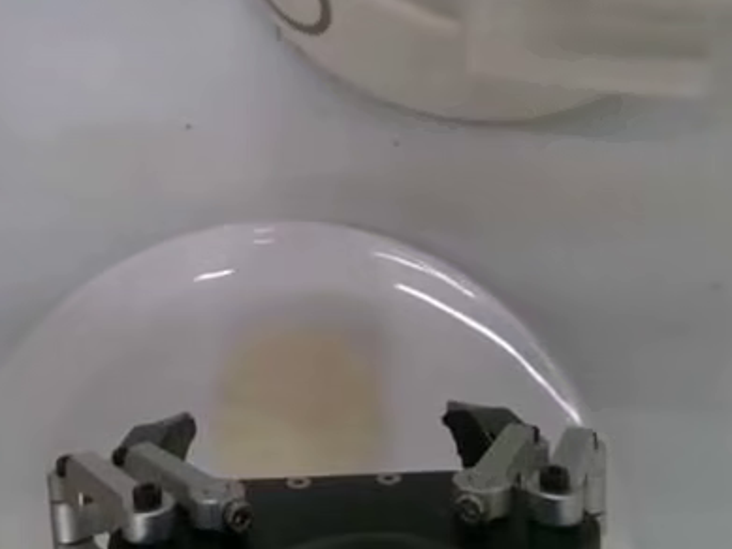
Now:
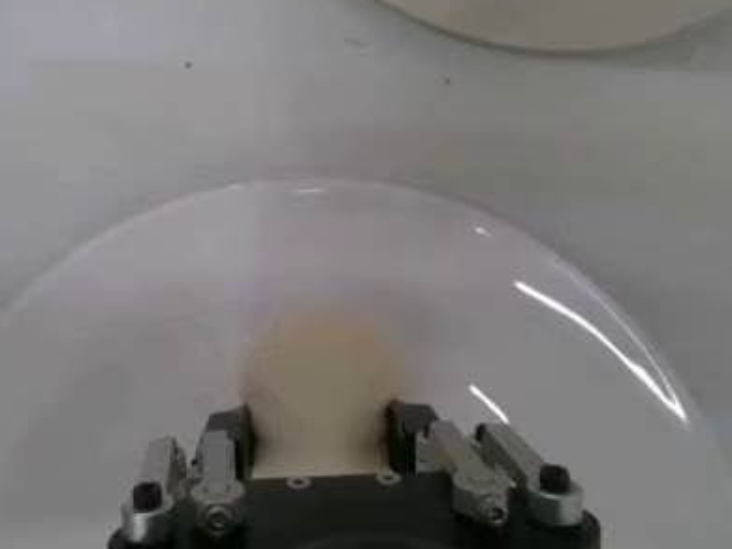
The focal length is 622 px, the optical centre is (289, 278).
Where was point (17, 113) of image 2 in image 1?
[51, 165]
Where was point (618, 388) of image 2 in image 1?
[523, 391]
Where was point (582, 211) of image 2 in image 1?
[501, 251]
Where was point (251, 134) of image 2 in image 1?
[237, 185]
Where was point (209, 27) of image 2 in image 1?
[206, 99]
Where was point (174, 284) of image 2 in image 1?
[173, 303]
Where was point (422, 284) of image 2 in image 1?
[369, 307]
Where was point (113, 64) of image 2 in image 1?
[128, 127]
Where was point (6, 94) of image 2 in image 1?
[42, 150]
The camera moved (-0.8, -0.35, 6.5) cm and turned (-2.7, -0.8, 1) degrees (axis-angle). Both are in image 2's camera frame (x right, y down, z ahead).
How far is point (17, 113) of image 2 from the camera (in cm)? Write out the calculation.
Same point in image 1: (51, 165)
Lens distortion: small
Without the rotation = (51, 165) rotated by (2.7, 0.8, -1) degrees = (56, 139)
Parallax in x = 56 - 17 = 39 px
Pixels from centre = 56 - 289 = -233 px
Depth = (focal length · move right - pixels from centre · move ahead) / parallax = (622 · (-0.8) - (-233) · 6.5) / 39 = (-497.6 - (-1514.5)) / 39 = 1016.9 / 39 = 26.1 cm
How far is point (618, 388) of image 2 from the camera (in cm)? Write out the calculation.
Same point in image 1: (523, 391)
Lens distortion: small
Without the rotation = (523, 391) rotated by (2.7, 0.8, -1) degrees = (533, 357)
Parallax in x = 533 - 618 = -85 px
Pixels from centre = 533 - 289 = 244 px
Depth = (focal length · move right - pixels from centre · move ahead) / parallax = (622 · (-0.8) - 244 · 6.5) / (-85) = (-497.6 - 1586) / (-85) = -2083.6 / (-85) = 24.5 cm
